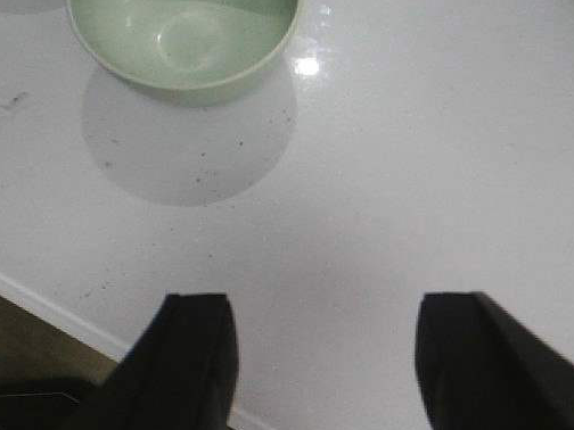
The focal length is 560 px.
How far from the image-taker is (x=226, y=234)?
1.105 ft

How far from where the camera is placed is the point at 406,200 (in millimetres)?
345

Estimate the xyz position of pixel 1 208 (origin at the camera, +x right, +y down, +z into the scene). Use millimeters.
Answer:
(-167, -4, 341)

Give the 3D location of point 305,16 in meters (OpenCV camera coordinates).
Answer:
(0.013, -0.139, 0.386)

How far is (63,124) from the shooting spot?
0.36 metres

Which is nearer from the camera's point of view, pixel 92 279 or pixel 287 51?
pixel 92 279

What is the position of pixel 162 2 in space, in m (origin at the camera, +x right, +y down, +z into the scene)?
(-0.084, -0.144, 0.379)

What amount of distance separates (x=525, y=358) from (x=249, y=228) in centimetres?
25.9

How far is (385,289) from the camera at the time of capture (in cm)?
32.7

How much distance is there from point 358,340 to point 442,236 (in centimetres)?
8.2

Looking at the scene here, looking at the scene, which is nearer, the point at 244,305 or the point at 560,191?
the point at 244,305

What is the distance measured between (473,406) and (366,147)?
0.28 meters

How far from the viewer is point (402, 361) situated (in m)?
0.32

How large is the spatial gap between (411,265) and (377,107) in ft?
0.35

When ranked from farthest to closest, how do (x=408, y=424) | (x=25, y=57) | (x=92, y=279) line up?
(x=25, y=57), (x=92, y=279), (x=408, y=424)

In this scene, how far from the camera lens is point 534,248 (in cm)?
33.6

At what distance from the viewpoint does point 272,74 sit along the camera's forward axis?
14.60 inches

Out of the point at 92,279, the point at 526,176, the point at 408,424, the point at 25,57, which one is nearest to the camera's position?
the point at 408,424

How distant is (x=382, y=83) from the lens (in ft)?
1.22

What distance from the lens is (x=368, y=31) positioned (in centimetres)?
38.3

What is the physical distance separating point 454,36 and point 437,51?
0.72 inches

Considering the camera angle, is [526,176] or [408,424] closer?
[408,424]

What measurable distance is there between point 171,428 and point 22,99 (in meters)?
0.34
